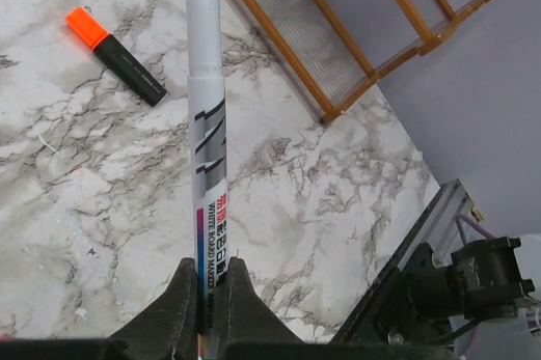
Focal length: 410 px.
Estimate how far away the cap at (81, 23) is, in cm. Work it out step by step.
Actual size ≈ 3.6 cm
Endpoints: (70, 12), (100, 41)
Size in pixels = √((100 − 70)² + (41 − 12)²) = 42 px
Distance = focal length × actual size / size in pixels = 410 × 3.6 / 42 = 35.1 cm
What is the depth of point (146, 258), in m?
0.344
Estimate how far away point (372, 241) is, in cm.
54.3
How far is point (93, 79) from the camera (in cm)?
37.2
